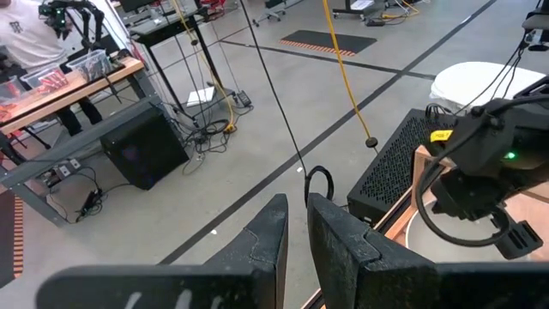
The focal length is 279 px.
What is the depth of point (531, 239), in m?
0.325
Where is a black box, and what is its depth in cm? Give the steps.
Pixel: (141, 150)
Endpoints: (117, 169), (173, 130)
Size in pixels = √((173 - 117)² + (169 - 130)²) = 68 px
Real size ≈ 50.1 cm
Distance from the camera = focal length × real size / size in pixels = 279 × 50.1 / 68 = 205.6 cm
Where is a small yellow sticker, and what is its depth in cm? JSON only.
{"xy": [440, 136], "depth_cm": 38.9}
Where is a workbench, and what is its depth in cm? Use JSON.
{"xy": [59, 94], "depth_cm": 188.2}
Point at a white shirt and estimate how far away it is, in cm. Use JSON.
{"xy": [35, 35], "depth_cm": 206.3}
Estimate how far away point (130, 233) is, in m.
1.890
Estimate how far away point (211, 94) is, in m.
2.887
